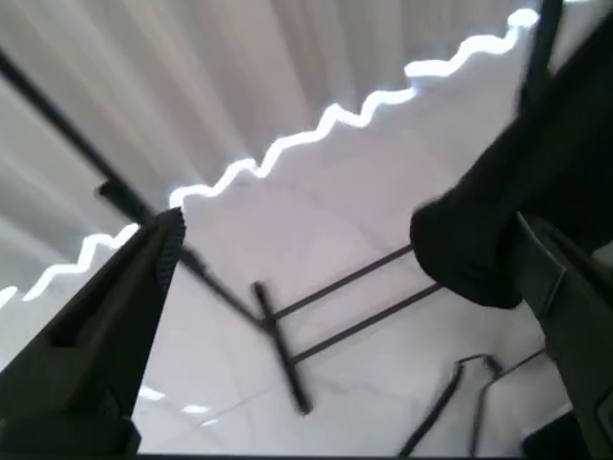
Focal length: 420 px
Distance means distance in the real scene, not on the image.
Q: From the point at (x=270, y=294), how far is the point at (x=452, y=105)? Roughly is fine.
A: About 89 centimetres.
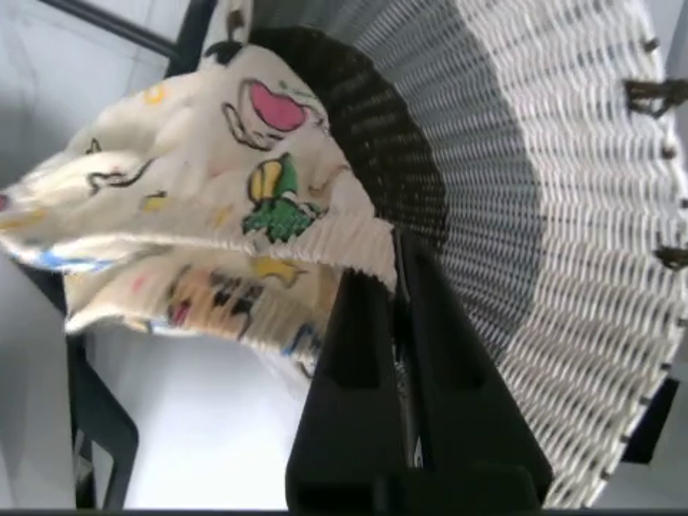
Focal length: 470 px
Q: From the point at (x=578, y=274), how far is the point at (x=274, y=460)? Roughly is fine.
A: About 56 centimetres.
